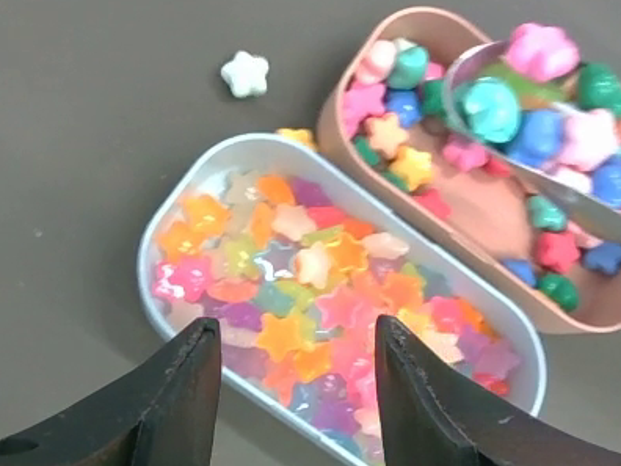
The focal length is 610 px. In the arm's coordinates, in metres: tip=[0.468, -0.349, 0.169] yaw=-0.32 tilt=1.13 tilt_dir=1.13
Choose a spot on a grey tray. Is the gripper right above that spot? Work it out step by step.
Grey tray: at (159, 228)
Going straight down, the gripper lands at: (227, 364)
Gap right in the picture ≈ -0.032 m
Gap up in the picture ≈ 0.054 m
Picture right, in the arm's axes = (cos(yaw), sin(yaw)) = (cos(-0.32), sin(-0.32)) = (0.949, -0.315)
Picture up, in the arm's axes = (-sin(yaw), cos(yaw)) = (0.315, 0.949)
Move = gap right * picture right + gap up * picture up = -0.032 * (0.949, -0.315) + 0.054 * (0.315, 0.949) = (-0.013, 0.061) m
New position = tip + move = (0.468, -0.349) + (-0.013, 0.061) = (0.455, -0.288) m
Length of the move = sqrt((-0.013)^2 + 0.061^2) = 0.062 m
Lined up (within 0.02 m)? 0.062 >= 0.02, so no
